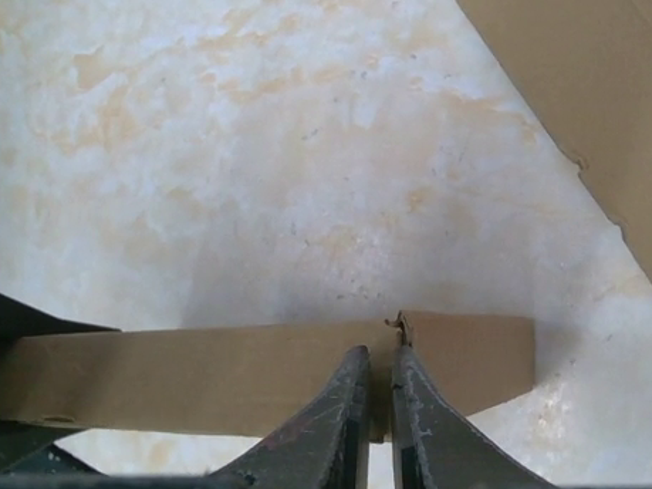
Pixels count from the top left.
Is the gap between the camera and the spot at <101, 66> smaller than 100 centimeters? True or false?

true

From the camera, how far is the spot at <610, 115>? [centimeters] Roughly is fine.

25 centimeters

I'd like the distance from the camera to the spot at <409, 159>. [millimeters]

302 millimeters

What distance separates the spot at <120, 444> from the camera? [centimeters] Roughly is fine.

38 centimeters

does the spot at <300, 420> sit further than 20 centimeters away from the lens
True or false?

false

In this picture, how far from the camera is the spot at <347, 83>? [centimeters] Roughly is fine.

33 centimeters

